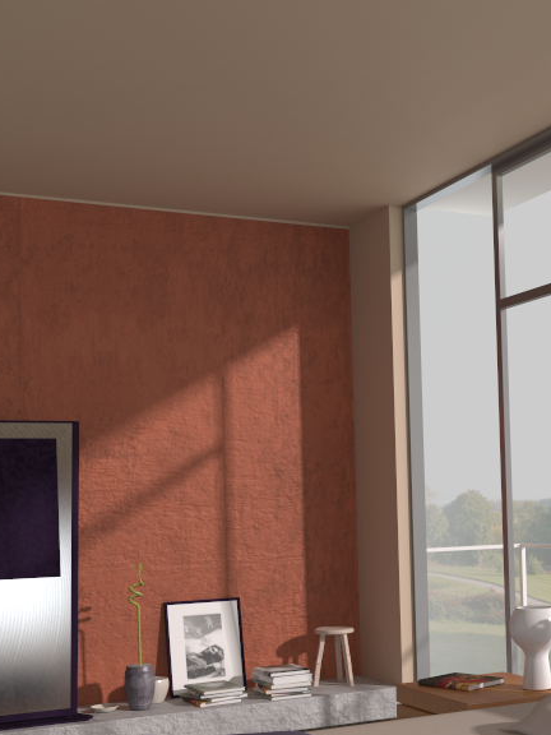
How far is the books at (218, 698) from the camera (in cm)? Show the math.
Edge pixels: (184, 700), (246, 695)
Physical size ≈ 34.8 cm
Apparent size = √((246 - 184)² + (700 - 695)²) = 62 px
Focal length ≈ 1130 px
Distance from the camera = focal length × physical size / apparent size = 1130 × 34.8 / 62 = 634.3 cm
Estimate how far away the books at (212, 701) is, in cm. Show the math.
Edge pixels: (183, 700), (242, 696)
Physical size ≈ 33.5 cm
Apparent size = √((242 - 183)² + (700 - 696)²) = 59 px
Distance from the camera = focal length × physical size / apparent size = 1130 × 33.5 / 59 = 641.6 cm
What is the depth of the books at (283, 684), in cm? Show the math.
Edge pixels: (257, 686), (311, 680)
Physical size ≈ 31.6 cm
Apparent size = √((311 - 257)² + (686 - 680)²) = 54 px
Distance from the camera = focal length × physical size / apparent size = 1130 × 31.6 / 54 = 661.3 cm
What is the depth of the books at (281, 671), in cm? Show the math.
Edge pixels: (252, 674), (310, 670)
Physical size ≈ 34.4 cm
Apparent size = √((310 - 252)² + (674 - 670)²) = 58 px
Distance from the camera = focal length × physical size / apparent size = 1130 × 34.4 / 58 = 670.2 cm
